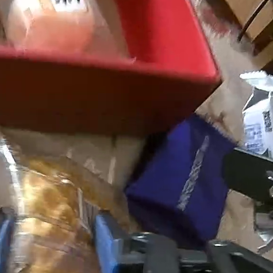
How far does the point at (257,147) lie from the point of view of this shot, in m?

0.146 meters

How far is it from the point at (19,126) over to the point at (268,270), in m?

0.155 meters

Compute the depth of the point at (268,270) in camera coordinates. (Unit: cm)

8.6 centimeters

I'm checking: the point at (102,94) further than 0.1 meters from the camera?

yes

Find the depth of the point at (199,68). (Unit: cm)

20.3 centimeters

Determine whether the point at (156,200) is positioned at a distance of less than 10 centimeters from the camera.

no

